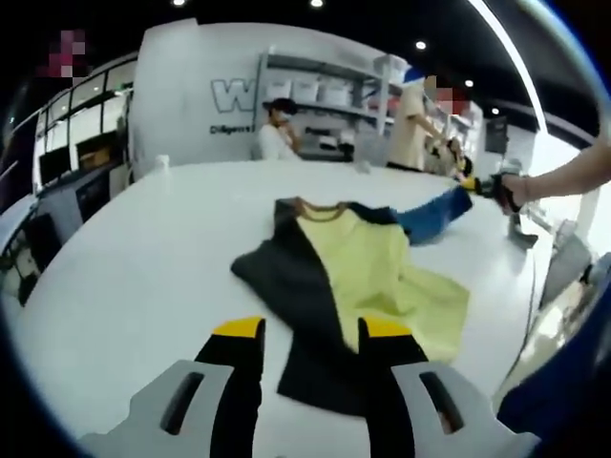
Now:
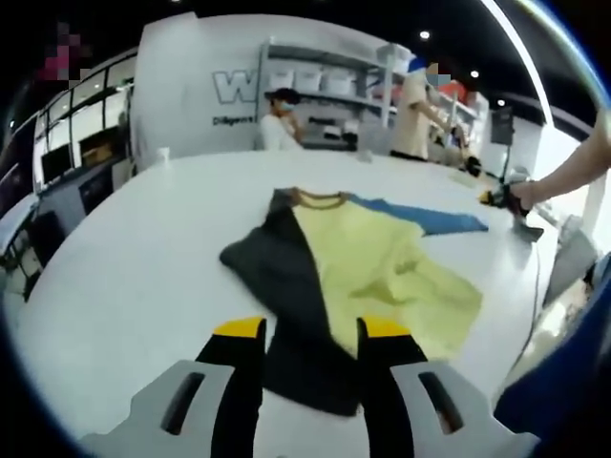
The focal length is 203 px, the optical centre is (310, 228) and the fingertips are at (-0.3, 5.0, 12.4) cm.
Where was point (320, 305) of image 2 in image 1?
[333, 315]
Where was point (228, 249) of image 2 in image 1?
[239, 260]
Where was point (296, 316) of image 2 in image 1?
[312, 326]
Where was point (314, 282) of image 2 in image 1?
[326, 293]
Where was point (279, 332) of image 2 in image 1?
[296, 345]
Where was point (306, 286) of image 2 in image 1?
[319, 297]
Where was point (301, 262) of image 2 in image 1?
[311, 273]
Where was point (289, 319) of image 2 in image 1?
[305, 329]
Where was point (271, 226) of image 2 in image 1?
[280, 239]
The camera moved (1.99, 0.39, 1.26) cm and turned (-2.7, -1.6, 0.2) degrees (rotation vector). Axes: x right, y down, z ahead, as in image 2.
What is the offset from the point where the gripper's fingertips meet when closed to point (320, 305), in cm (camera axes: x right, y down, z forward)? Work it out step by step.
In image 1: (333, 315)
Lens distortion: small
Corrected for the turn = (333, 315) rotated by (2.7, 1.6, -0.2) degrees = (339, 304)
Parallax in x = 339 − 320 = 19 px
Pixels from centre = 339 − 310 = 29 px
Depth = (focal length × move right − pixels from centre × move ahead) / parallax = (203 × 1.99 − 29 × 1.26) / 19 = (403.97 − 36.54) / 19 = 367.43 / 19 = 19.3 cm
Right of the camera ≈ 1.0 cm
Down from the camera ≈ 7.7 cm
Offset = (right, down, depth) − fingertips = (1.0, 7.7, 19.3) − (-0.3, 5.0, 12.4) = (1.3, 2.7, 6.9) cm
Would closing now pinch that exact spot? no
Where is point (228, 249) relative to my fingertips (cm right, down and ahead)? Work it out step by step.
In image 1: (239, 260)
Lens distortion: small
Corrected for the turn = (239, 260) rotated by (2.7, 1.6, -0.2) degrees = (246, 250)
Parallax in x = 246 − 228 = 18 px
Pixels from centre = 246 − 310 = -64 px
Depth = (focal length × move right − pixels from centre × move ahead) / parallax = (203 × 1.99 − (-64) × 1.26) / 18 = (403.97 − (-80.64)) / 18 = 484.61 / 18 = 26.9 cm
Right of the camera ≈ -11.5 cm
Down from the camera ≈ 2.9 cm
Offset = (right, down, depth) − fingertips = (-11.5, 2.9, 26.9) − (-0.3, 5.0, 12.4) = (-11.2, -2.1, 14.5) cm
Would closing now pinch that exact spot? no
